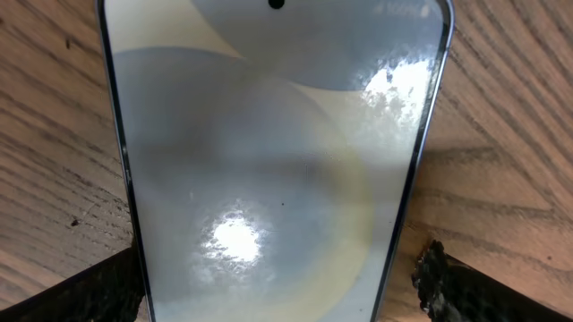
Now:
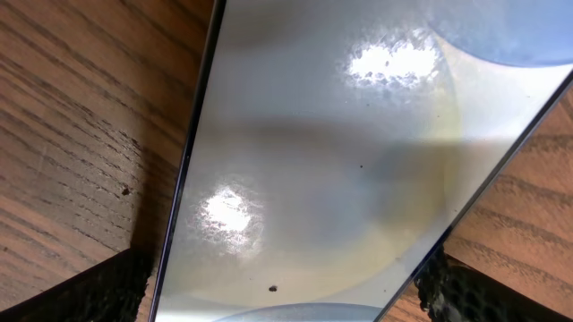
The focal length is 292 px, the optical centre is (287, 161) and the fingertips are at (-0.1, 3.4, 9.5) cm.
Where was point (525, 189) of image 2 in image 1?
[453, 201]
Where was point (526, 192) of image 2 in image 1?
[455, 204]
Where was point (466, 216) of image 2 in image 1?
[402, 228]
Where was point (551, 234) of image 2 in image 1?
[492, 245]
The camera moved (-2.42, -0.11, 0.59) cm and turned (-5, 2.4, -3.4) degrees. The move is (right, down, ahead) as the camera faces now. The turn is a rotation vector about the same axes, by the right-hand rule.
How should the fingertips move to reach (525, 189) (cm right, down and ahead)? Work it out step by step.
Same point in image 1: (453, 201)
Lens distortion: small
Without the rotation = (453, 201) rotated by (5, -2.4, 3.4) degrees = (434, 184)
Disparity in x = 434 - 525 = -91 px
Pixels from centre = 434 - 287 = 147 px
Depth = (focal length · move right - pixels from centre · move ahead) / disparity = (292 · (-2.42) - 147 · 0.59) / (-91) = (-706.64 - 86.73) / (-91) = -793.37 / (-91) = 8.7 cm
Right of the camera = (x - centre x) · depth / focal length = (525 - 287) · 8.7 / 292 = 7.1 cm
Down from the camera = (y - centre y) · depth / focal length = (189 - 161) · 8.7 / 292 = 0.8 cm
Offset = (right, down, depth) - fingertips = (7.1, 0.8, 8.7) - (-0.1, 3.4, 9.5) = (7.2, -2.6, -0.8) cm
Between the fingers? no
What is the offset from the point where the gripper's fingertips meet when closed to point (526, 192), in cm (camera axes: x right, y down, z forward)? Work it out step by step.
Same point in image 1: (455, 204)
Lens distortion: small
Without the rotation = (455, 204) rotated by (5, -2.4, 3.4) degrees = (436, 187)
Disparity in x = 436 - 526 = -90 px
Pixels from centre = 436 - 287 = 149 px
Depth = (focal length · move right - pixels from centre · move ahead) / disparity = (292 · (-2.42) - 149 · 0.59) / (-90) = (-706.64 - 87.91) / (-90) = -794.55 / (-90) = 8.8 cm
Right of the camera ≈ 7.4 cm
Down from the camera ≈ 1.0 cm
Offset = (right, down, depth) - fingertips = (7.4, 1.0, 8.8) - (-0.1, 3.4, 9.5) = (7.5, -2.4, -0.7) cm
Between the fingers? no
